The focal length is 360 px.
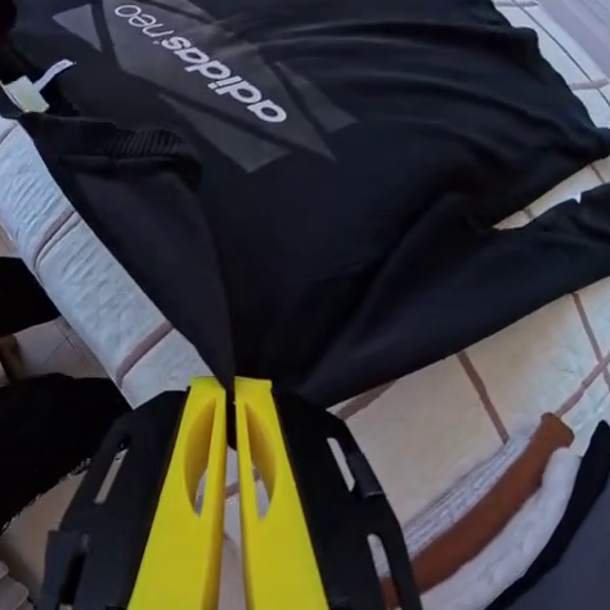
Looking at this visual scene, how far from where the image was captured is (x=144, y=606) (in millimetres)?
43

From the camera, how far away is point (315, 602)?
50mm

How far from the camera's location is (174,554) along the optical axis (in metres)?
0.06

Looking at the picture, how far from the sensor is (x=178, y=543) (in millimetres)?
57

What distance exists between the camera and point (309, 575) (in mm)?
56
